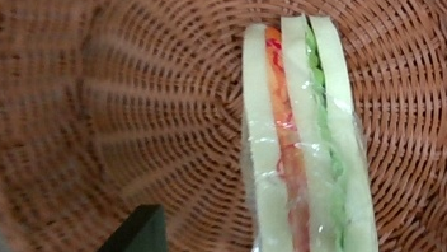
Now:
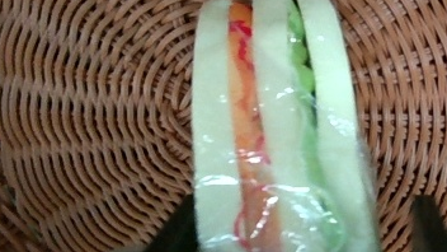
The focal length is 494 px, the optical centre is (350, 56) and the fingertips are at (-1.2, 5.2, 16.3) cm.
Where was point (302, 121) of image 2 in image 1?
[317, 103]
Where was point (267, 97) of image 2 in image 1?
[293, 88]
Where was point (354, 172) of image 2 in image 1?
[351, 134]
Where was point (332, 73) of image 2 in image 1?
[336, 73]
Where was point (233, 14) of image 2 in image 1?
[268, 34]
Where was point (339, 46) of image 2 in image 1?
[340, 55]
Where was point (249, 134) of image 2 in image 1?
[283, 111]
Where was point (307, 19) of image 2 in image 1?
[318, 37]
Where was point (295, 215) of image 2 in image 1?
[314, 158]
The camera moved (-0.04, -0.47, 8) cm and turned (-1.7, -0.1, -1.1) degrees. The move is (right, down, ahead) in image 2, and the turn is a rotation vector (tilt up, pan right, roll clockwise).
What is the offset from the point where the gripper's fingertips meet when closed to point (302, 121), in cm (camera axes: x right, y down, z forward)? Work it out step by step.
Same point in image 1: (317, 103)
Lens distortion: small
Corrected for the turn = (317, 103) rotated by (1.7, 0.1, 1.1) degrees = (317, 88)
Shift in y = 88 - 121 = -33 px
Pixels from centre = 88 - 56 = 32 px
Depth = (focal length · move down - pixels from centre · move ahead) / shift = (494 · (-0.47) - 32 · 8) / (-33) = (-232.18 - 256) / (-33) = -488.18 / (-33) = 14.8 cm
Right of the camera = (x - centre x) · depth / focal length = (302 - 350) · 14.8 / 494 = -1.4 cm
Down from the camera = (y - centre y) · depth / focal length = (121 - 56) · 14.8 / 494 = 1.9 cm
From the fingertips = (right, down, depth) - fingertips = (-1.4, 1.9, 14.8) - (-1.2, 5.2, 16.3) = (-0.2, -3.3, -1.5) cm
Would the fingertips close on that exact spot? no
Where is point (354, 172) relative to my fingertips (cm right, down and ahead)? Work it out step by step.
Same point in image 1: (351, 134)
Lens distortion: small
Corrected for the turn = (351, 134) rotated by (1.7, 0.1, 1.1) degrees = (351, 119)
Shift in y = 119 - 172 = -53 px
Pixels from centre = 119 - 56 = 63 px
Depth = (focal length · move down - pixels from centre · move ahead) / shift = (494 · (-0.47) - 63 · 8) / (-53) = (-232.18 - 504) / (-53) = -736.18 / (-53) = 13.9 cm
Right of the camera = (x - centre x) · depth / focal length = (354 - 350) · 13.9 / 494 = 0.1 cm
Down from the camera = (y - centre y) · depth / focal length = (172 - 56) · 13.9 / 494 = 3.3 cm
From the fingertips = (right, down, depth) - fingertips = (0.1, 3.3, 13.9) - (-1.2, 5.2, 16.3) = (1.3, -1.9, -2.4) cm
Would the fingertips close on that exact spot? no
